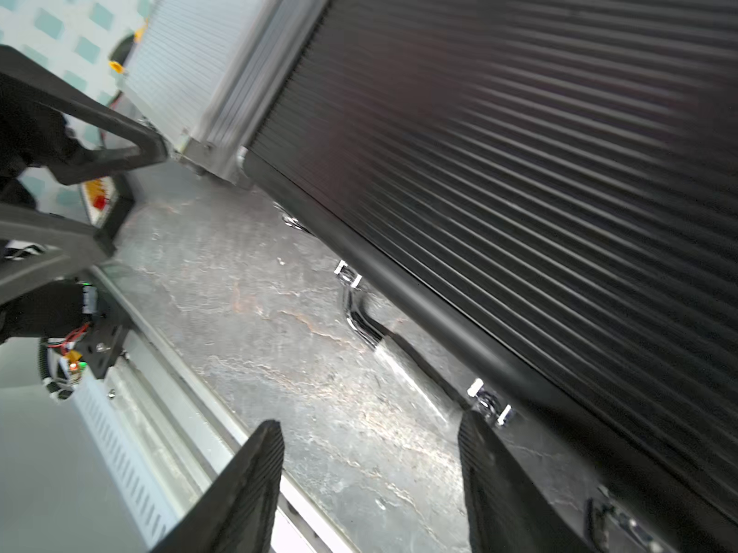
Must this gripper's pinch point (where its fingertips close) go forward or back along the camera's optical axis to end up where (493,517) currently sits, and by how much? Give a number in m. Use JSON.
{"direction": "back", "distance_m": 0.020}

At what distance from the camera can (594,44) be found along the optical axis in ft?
0.35

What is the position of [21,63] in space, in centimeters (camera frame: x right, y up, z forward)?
(-16.9, 9.6, 14.6)

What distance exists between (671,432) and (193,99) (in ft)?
1.04

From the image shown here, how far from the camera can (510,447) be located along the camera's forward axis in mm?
153

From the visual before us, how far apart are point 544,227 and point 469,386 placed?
3.65 inches

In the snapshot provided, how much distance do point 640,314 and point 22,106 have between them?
0.913 feet

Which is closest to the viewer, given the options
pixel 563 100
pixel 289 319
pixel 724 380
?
pixel 724 380

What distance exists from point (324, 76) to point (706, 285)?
182 mm

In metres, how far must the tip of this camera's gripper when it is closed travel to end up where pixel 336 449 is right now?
0.12

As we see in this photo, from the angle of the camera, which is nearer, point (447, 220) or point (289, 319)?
point (447, 220)

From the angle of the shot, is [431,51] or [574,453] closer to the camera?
[574,453]

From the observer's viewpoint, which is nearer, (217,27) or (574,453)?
(574,453)

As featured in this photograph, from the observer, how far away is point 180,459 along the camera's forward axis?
262mm

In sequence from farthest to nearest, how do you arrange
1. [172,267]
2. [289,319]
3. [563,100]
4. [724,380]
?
[172,267] → [289,319] → [563,100] → [724,380]

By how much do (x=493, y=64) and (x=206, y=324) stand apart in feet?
0.91

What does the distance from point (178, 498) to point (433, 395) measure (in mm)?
232

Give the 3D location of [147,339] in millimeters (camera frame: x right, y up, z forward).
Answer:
(-232, -61, 323)

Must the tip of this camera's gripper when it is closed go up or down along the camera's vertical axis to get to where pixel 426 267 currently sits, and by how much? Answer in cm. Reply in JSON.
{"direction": "up", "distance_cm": 5.2}

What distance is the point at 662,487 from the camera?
3.29 inches

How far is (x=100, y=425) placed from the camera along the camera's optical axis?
32.9 cm

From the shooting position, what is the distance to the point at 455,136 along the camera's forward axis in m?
0.13

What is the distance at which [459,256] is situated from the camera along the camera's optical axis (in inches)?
4.72

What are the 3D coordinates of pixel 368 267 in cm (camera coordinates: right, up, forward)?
(0.0, 0.4, 14.0)

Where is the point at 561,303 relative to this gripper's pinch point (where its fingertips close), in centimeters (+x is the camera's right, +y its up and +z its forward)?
(6.3, 4.0, 0.5)

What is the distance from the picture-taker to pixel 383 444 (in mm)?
183

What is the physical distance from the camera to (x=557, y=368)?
0.10 metres
